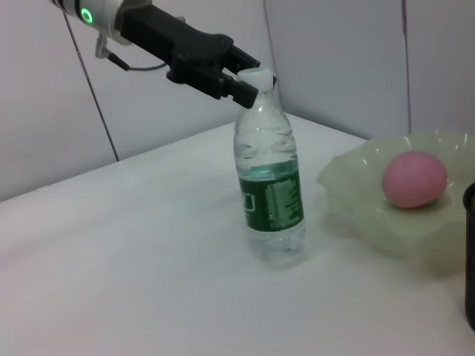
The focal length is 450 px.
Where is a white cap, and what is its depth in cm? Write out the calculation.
Pixel: (260, 78)
Opposite edges: (237, 80), (273, 80)
Span in pixels = 273 - 237 = 36 px
Actual span ~ 3.3 cm
Distance from the camera = focal length * actual span / span in pixels = 450 * 3.3 / 36 = 41.2 cm
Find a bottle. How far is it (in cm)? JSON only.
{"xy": [264, 141], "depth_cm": 41.5}
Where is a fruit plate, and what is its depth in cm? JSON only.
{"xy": [427, 233], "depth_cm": 37.2}
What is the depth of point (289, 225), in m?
0.443
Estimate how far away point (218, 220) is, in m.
0.575
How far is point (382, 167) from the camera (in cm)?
53.7
